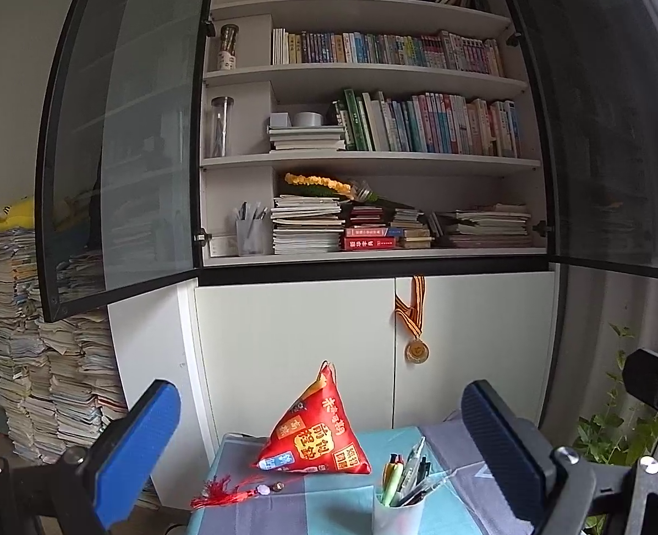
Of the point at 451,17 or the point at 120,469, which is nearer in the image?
the point at 120,469

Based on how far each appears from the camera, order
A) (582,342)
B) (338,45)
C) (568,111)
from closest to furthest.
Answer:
(568,111) → (582,342) → (338,45)

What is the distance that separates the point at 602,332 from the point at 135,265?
116.0 cm

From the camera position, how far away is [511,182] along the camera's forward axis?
1.037 metres

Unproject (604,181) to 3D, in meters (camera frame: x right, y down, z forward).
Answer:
(0.708, -0.234, 0.634)

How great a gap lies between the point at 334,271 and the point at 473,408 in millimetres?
753

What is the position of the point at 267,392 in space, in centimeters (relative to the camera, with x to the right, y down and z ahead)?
(-16.7, 33.4, 85.5)

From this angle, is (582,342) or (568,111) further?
(582,342)

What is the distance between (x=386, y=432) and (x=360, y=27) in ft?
3.998

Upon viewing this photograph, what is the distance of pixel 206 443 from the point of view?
0.810 meters

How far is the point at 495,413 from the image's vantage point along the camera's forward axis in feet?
0.275

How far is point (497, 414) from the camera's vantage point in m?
0.083

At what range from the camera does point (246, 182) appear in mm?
892

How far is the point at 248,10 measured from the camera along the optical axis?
815 mm

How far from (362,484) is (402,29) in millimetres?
1308

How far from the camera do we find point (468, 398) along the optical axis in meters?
0.102

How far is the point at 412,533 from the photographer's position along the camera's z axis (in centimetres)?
34.2
